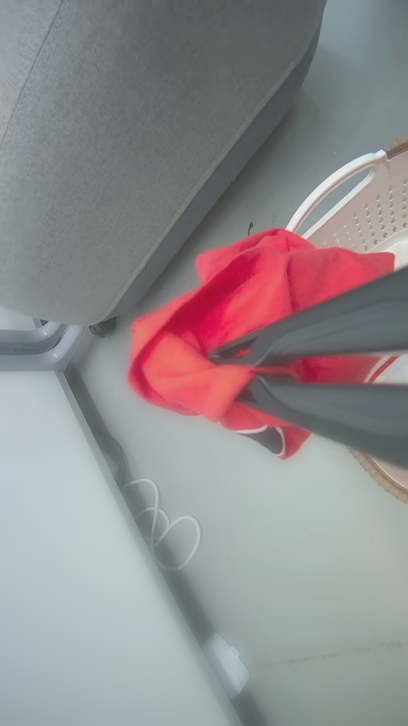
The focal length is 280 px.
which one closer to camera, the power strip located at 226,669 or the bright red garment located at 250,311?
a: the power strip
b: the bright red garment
b: the bright red garment
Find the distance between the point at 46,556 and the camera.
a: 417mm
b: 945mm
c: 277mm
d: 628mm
a: 417mm
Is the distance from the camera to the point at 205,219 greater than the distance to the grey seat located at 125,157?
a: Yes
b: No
a: Yes
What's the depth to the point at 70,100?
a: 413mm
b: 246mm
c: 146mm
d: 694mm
b: 246mm
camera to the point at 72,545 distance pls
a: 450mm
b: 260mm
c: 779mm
a: 450mm
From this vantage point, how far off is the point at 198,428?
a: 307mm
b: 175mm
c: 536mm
c: 536mm
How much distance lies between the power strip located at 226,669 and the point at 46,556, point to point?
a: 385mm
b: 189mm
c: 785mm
a: 385mm
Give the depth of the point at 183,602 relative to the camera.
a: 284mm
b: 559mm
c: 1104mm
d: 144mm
b: 559mm
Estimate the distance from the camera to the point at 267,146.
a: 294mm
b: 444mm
b: 444mm
